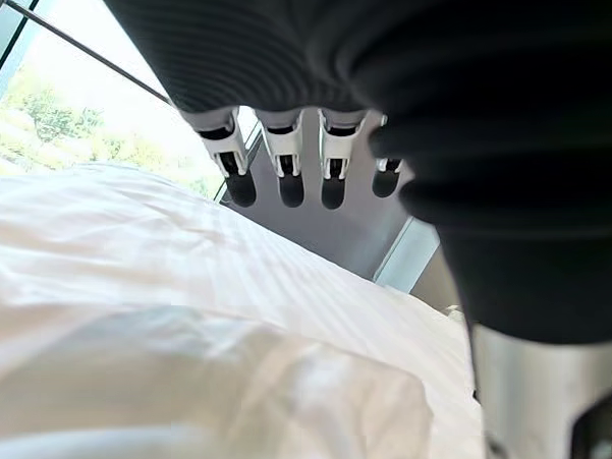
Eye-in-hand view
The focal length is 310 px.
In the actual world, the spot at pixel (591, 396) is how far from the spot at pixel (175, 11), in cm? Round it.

~11 centimetres

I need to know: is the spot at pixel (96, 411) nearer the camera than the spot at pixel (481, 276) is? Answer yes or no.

no

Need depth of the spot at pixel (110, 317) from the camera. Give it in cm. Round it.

~20 centimetres

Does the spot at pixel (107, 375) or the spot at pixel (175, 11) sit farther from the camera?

the spot at pixel (107, 375)

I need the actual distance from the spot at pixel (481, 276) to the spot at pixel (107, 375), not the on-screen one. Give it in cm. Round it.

~18 centimetres

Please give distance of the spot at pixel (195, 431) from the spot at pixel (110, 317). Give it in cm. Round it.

~9 centimetres

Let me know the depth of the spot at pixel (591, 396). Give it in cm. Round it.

~6 centimetres

